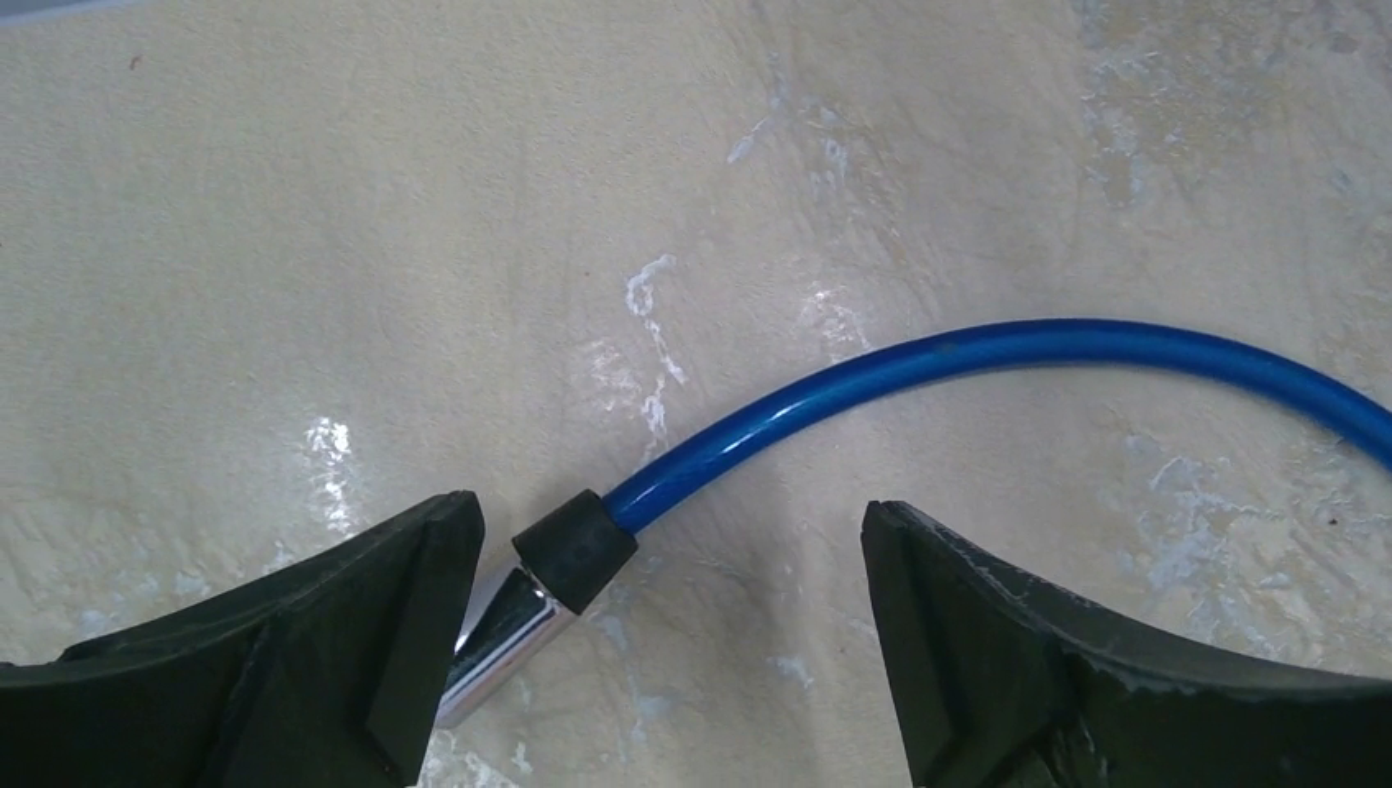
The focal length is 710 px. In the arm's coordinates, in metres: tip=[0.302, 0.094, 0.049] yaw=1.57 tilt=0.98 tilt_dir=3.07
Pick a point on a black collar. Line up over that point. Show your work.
Black collar: at (573, 549)
Where the gripper would land: (662, 512)
Gap right in the image ~ -0.021 m
Gap up in the image ~ -0.009 m
Image right, in the arm's axes = (cos(yaw), sin(yaw)) = (cos(1.57), sin(1.57)) = (0.001, 1.000)
Image up, in the arm's axes = (-sin(yaw), cos(yaw)) = (-1.000, 0.001)
Move = gap right * image right + gap up * image up = -0.021 * (0.001, 1.000) + (-0.009) * (-1.000, 0.001) = (0.009, -0.021) m
Goal = tip + move = (0.302, 0.094) + (0.009, -0.021) = (0.311, 0.073) m
Distance to move = sqrt(0.009**2 + (-0.021)**2) = 0.023 m
Lined up before moving (within 0.02 m)? 0.023 >= 0.02, so no
